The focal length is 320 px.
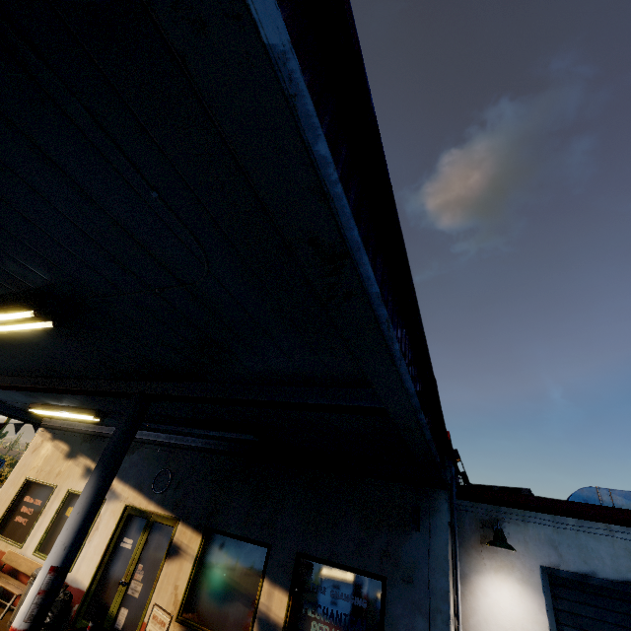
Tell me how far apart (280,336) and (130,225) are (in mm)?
1367

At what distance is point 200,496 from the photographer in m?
7.50

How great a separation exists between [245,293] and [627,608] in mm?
7606

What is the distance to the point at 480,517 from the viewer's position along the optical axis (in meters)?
6.07

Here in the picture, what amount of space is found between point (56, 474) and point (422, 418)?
11767mm

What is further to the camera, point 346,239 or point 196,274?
point 196,274

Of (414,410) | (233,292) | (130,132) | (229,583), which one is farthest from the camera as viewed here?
(229,583)

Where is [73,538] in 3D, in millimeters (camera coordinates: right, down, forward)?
(-2816, 2598, 3670)

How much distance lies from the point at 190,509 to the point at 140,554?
1.51 metres

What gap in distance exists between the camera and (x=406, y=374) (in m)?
2.50

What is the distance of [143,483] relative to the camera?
832 centimetres

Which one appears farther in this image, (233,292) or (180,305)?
(180,305)

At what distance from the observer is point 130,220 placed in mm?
1882

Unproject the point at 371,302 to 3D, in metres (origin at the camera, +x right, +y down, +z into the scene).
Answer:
(0.29, -0.07, 1.63)

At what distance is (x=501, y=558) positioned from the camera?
5633 mm

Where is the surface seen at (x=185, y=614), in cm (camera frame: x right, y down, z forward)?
(-256, 591, 623)

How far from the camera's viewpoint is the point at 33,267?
2570 mm

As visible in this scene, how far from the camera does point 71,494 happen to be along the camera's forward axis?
909 cm

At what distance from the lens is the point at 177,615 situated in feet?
20.4

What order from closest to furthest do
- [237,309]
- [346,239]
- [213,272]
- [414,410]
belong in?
[346,239]
[213,272]
[237,309]
[414,410]

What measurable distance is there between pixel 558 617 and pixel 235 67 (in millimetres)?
8151

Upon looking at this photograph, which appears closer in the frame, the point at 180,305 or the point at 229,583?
the point at 180,305

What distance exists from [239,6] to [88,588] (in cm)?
1078
